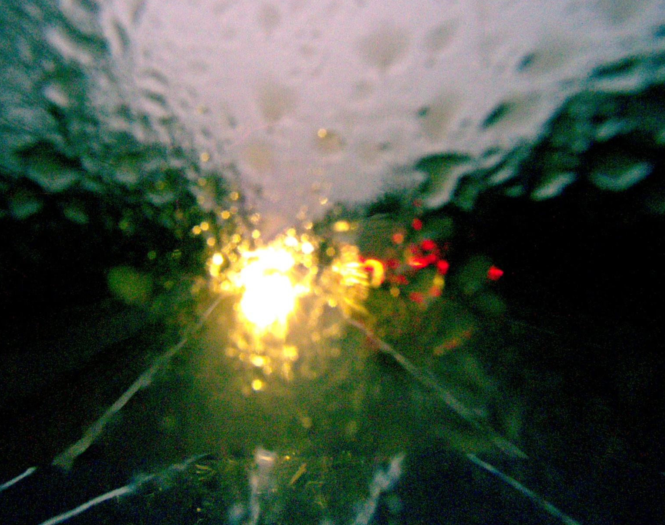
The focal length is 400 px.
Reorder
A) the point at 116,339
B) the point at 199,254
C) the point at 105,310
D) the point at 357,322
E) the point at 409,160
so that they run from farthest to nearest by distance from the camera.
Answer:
the point at 199,254, the point at 409,160, the point at 105,310, the point at 357,322, the point at 116,339

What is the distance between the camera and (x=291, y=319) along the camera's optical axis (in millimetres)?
9334

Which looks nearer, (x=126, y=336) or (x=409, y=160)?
(x=126, y=336)

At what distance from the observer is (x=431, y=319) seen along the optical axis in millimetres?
10336

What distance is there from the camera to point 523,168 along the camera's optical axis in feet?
98.4

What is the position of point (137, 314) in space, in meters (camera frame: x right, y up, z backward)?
(-5.92, -1.61, -11.39)

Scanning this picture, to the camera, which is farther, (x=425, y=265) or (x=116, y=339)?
(x=425, y=265)

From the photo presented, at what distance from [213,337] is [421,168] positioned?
40.5 m

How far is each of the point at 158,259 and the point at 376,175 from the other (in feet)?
66.6

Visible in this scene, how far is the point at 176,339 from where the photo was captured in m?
7.62

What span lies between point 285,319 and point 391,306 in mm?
2845

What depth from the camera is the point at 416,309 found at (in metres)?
10.4

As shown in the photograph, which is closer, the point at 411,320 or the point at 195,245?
the point at 411,320

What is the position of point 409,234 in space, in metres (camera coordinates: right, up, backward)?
(1.92, 0.73, -10.55)

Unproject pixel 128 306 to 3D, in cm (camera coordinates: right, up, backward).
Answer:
(-708, -156, -1294)

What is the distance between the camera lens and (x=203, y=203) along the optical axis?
47.5 metres

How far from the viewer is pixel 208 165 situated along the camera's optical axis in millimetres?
52079

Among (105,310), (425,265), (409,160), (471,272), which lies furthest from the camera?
(409,160)

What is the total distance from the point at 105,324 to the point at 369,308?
724cm

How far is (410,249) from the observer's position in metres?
10.5

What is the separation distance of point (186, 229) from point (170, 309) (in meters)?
33.3

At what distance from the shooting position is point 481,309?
11.8m

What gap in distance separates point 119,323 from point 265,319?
414 centimetres
